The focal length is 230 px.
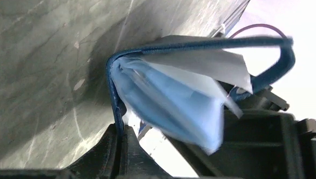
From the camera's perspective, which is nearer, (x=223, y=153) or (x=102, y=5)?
(x=102, y=5)

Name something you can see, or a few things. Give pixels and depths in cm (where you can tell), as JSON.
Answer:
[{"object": "pale card", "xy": [211, 62]}, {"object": "holder", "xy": [163, 98], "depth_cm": 13.0}]

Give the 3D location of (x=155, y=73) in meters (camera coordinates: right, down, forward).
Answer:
(-0.002, -0.009, 0.130)

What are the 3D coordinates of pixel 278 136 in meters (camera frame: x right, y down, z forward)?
(0.081, 0.032, 0.166)

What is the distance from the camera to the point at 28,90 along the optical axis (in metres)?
0.094

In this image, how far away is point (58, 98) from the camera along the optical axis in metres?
0.116

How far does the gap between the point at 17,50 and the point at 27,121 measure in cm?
4.1

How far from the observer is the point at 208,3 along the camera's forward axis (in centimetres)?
27.6

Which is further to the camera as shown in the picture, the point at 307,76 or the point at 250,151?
the point at 307,76

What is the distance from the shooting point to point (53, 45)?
0.092 metres

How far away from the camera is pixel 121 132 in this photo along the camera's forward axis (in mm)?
122

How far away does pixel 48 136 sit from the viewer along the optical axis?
0.427 feet

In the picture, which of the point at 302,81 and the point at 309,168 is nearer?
the point at 309,168

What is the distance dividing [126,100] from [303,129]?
119 mm

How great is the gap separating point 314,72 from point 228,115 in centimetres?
54.2

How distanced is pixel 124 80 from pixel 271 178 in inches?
4.62

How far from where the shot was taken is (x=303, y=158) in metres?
0.159

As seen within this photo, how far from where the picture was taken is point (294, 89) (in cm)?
66.0
